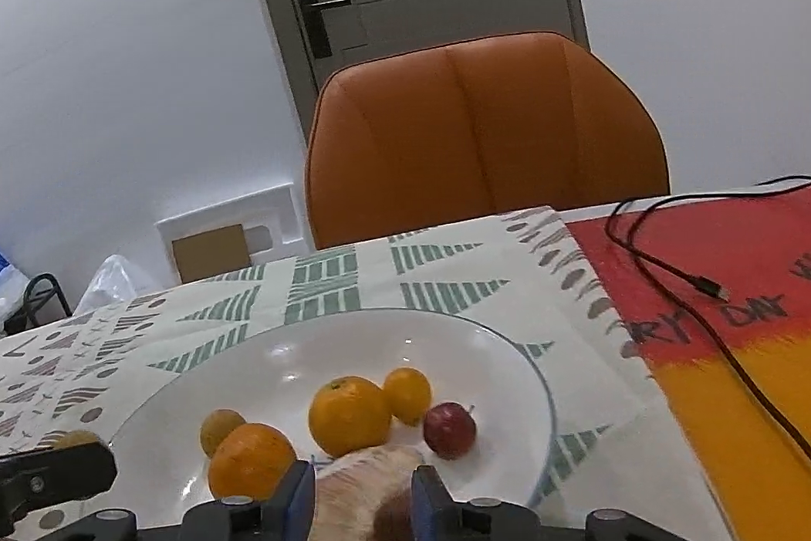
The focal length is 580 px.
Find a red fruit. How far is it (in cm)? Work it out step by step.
Pixel: (448, 426)
Edges: (429, 409), (469, 449)
Span in pixels = √((469 − 429)² + (449 − 409)²) = 57 px
True span ≈ 2.4 cm
Depth = focal length × true span ÷ span in pixels = 580 × 2.4 ÷ 57 = 24.4 cm
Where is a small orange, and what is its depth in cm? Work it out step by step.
Pixel: (349, 415)
Edges: (309, 426), (387, 403)
Span in pixels = √((387 − 309)² + (426 − 403)²) = 81 px
True span ≈ 3.6 cm
Depth = focal length × true span ÷ span in pixels = 580 × 3.6 ÷ 81 = 25.8 cm
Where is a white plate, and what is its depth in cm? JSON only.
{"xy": [268, 377], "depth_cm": 30.8}
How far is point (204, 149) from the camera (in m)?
1.630
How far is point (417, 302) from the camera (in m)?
0.387
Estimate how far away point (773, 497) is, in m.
0.183
